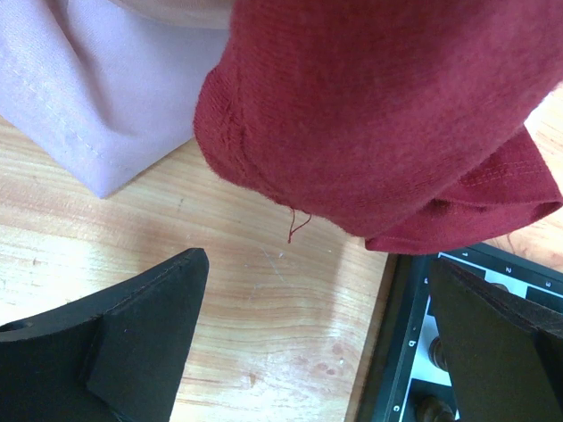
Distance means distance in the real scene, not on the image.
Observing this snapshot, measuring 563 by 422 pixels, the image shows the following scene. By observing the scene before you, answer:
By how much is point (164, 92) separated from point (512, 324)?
5.99 inches

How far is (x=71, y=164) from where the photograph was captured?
0.507 feet

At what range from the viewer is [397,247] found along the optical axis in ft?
0.585

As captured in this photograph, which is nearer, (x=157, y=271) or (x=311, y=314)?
(x=157, y=271)

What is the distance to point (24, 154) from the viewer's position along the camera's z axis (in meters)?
0.163

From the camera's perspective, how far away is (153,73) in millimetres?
167

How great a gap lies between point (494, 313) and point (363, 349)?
0.387 feet

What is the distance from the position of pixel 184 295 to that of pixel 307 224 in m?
0.080

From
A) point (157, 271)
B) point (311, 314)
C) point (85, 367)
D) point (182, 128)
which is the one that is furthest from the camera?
point (311, 314)

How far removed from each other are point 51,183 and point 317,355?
14.0cm

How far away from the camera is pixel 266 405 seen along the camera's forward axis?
0.181 metres

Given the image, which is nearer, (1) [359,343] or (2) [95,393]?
(2) [95,393]

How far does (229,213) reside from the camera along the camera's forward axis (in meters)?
0.183

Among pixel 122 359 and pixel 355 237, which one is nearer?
pixel 122 359

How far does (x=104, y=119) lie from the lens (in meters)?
0.150

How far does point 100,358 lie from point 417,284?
14.9 cm

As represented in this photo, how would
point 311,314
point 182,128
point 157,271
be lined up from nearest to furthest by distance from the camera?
point 157,271
point 182,128
point 311,314

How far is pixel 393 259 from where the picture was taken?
20.2 cm

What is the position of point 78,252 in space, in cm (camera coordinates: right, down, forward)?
(-8.3, 1.7, 16.6)

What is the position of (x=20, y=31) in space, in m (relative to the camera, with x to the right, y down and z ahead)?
(-0.089, -0.062, 0.141)

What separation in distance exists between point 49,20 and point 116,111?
36mm

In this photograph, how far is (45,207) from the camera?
16.4 cm

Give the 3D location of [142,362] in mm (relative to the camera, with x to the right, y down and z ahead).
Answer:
(-35, 38, 100)
